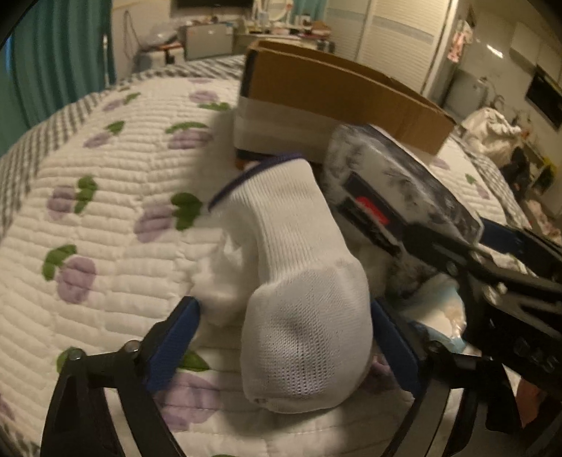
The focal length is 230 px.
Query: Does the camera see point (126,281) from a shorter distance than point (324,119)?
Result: yes
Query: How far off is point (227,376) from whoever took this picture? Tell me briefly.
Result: 10.4 cm from the camera.
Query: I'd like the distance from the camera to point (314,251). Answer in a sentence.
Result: I'd estimate 9.0 cm.
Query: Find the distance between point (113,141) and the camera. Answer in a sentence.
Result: The camera is 20.6 cm from point (113,141).
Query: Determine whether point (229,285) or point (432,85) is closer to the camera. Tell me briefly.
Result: Point (229,285), it seems.
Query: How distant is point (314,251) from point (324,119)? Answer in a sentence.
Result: My estimate is 12.2 cm.
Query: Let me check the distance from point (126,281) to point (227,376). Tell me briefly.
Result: approx 9.9 cm
